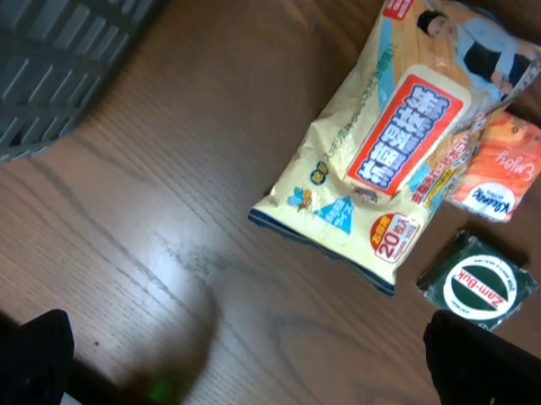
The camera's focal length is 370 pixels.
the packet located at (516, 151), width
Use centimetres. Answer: 4.7
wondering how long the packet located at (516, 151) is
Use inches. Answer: 2.9
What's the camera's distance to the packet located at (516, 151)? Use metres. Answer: 0.264
